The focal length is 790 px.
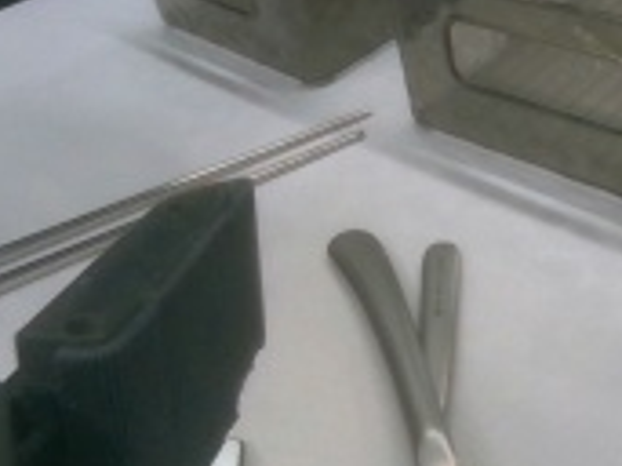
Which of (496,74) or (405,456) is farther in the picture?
(496,74)

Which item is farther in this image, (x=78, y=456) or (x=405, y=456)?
(x=405, y=456)

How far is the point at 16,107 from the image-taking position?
451 mm

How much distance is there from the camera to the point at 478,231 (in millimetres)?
290

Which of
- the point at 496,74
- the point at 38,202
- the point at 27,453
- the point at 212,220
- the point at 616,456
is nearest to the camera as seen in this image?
the point at 27,453

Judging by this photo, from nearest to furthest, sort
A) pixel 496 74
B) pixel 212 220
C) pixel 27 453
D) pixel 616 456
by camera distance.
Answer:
pixel 27 453
pixel 212 220
pixel 616 456
pixel 496 74

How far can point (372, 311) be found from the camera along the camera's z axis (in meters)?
0.269

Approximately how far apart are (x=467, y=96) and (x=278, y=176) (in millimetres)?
89

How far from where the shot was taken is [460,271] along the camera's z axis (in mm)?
275

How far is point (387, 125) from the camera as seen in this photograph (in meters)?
0.358

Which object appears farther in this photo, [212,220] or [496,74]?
[496,74]

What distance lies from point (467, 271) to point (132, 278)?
20.6 cm

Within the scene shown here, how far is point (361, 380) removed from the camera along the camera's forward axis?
0.253 m

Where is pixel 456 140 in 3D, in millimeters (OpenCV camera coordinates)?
(63, -40, 336)

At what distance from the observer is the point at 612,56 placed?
24.1 cm

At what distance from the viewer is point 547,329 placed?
247 millimetres

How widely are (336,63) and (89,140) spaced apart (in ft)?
0.408

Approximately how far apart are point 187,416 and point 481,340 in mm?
178

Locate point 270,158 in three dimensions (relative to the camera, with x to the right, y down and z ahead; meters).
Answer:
(-0.016, -0.033, 0.358)

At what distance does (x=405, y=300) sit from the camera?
26.9cm

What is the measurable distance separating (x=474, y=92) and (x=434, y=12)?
0.036m

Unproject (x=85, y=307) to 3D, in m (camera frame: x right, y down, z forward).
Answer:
(-0.020, 0.007, 0.079)
